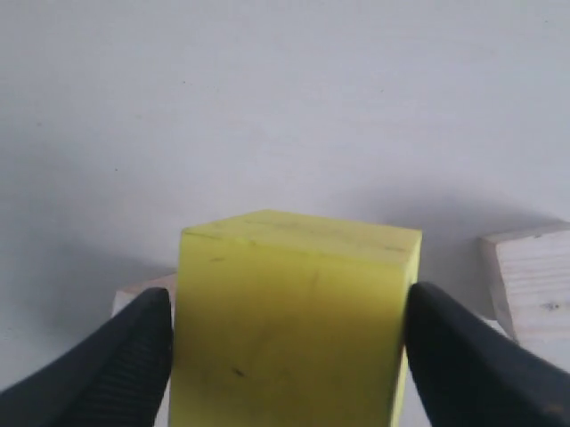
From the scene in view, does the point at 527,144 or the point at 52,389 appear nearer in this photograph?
the point at 52,389

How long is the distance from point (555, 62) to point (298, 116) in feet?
0.48

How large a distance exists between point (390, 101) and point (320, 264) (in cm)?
18.2

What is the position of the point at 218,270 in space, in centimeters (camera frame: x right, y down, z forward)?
(-1.8, 2.0, 11.9)

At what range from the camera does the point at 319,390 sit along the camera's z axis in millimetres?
113

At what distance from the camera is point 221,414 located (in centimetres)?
12.2

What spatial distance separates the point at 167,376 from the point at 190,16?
0.835 ft

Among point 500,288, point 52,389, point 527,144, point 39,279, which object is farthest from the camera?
point 39,279

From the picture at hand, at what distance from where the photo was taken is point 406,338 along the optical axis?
12.0 cm

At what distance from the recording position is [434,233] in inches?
10.19

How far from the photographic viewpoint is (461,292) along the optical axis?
0.835 feet

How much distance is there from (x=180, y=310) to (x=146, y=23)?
25.0cm

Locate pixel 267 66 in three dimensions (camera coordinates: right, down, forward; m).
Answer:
(-0.010, -0.085, 0.287)

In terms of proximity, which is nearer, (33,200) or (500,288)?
(500,288)

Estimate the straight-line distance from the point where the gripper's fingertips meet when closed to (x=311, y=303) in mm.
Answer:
12

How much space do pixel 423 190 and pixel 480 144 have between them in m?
0.04

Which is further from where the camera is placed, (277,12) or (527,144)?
(277,12)

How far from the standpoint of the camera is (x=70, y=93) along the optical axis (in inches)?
12.86

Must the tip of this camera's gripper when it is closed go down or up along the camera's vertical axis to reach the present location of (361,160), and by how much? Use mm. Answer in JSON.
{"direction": "up", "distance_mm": 56}

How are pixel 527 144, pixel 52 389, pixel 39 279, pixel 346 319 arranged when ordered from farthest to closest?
pixel 39 279
pixel 527 144
pixel 346 319
pixel 52 389

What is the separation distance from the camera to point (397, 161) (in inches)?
10.43

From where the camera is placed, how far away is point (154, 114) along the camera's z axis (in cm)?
30.9

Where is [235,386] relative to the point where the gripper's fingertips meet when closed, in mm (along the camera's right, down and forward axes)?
(-15, 18, 1)

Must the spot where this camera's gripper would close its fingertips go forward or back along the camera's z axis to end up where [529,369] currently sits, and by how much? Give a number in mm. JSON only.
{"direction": "back", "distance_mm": 44}

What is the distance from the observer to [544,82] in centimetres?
24.5

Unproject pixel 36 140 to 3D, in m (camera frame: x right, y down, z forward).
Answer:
(-0.186, -0.042, 0.335)

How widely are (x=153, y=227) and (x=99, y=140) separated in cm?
7.6
